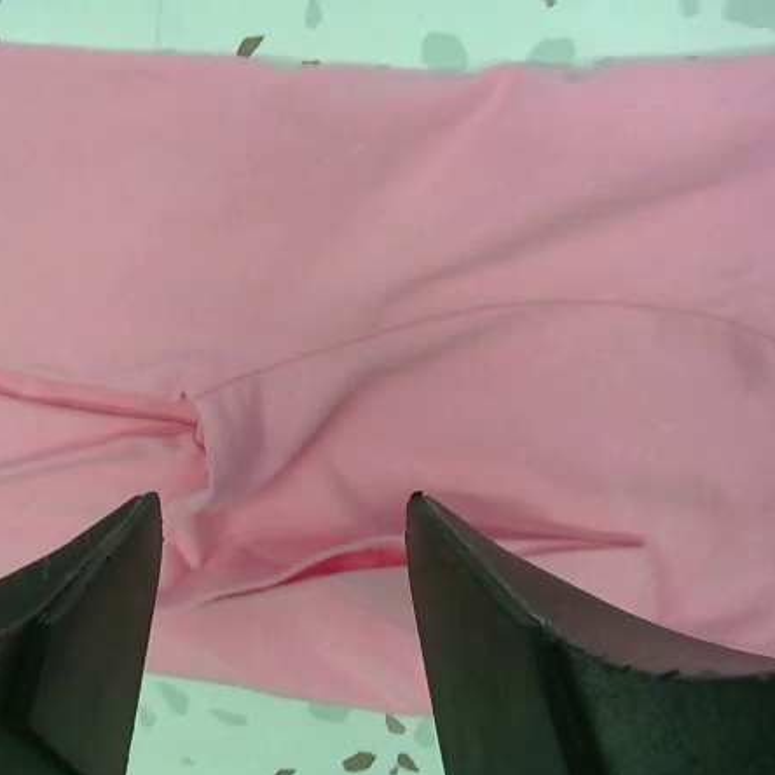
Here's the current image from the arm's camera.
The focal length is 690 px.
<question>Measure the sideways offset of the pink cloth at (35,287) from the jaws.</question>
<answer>9.1 cm to the left.</answer>
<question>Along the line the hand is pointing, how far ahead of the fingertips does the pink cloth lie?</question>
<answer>11.9 cm.</answer>
